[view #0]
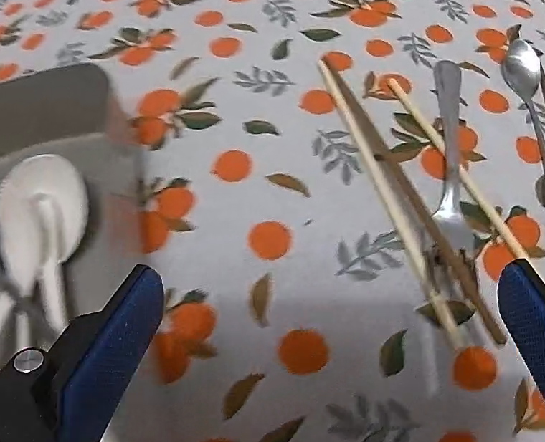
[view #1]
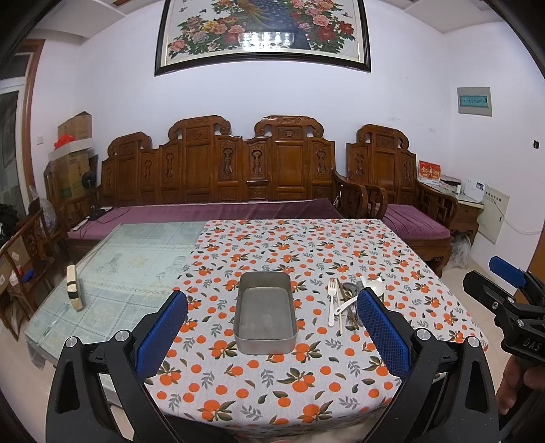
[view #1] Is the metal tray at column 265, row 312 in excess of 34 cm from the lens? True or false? true
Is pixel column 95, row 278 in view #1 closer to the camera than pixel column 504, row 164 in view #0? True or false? false
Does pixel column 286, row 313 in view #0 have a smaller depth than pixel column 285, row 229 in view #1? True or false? true
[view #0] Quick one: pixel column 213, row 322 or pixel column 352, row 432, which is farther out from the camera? pixel column 213, row 322
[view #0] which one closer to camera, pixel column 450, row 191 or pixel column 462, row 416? pixel column 462, row 416
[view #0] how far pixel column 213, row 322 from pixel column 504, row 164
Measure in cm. 18.1 cm
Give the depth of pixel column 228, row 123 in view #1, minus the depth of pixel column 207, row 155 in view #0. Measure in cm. 118.3 cm
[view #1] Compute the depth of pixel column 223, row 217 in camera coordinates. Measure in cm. 127.0 cm
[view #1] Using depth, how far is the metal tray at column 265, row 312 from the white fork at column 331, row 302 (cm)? 16.6 cm
